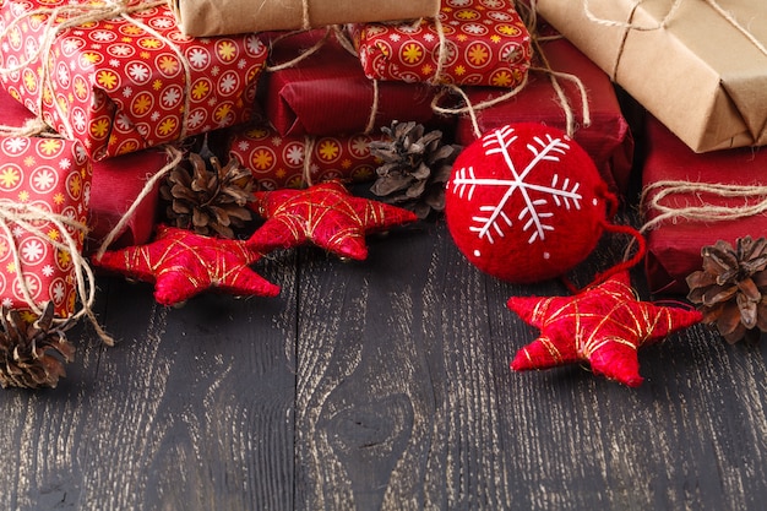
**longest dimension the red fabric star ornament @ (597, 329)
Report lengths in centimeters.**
That's around 8.9 centimeters.

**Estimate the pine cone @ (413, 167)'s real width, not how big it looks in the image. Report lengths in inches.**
The pine cone @ (413, 167): about 2.0 inches.

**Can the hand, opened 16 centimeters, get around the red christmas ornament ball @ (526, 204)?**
Yes

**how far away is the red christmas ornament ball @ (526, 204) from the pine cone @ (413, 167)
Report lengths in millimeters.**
Estimated: 99 millimeters.

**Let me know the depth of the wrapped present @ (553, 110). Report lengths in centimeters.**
83.0 centimeters or so.

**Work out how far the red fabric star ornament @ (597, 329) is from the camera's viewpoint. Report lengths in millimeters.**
Somewhere near 732 millimeters.

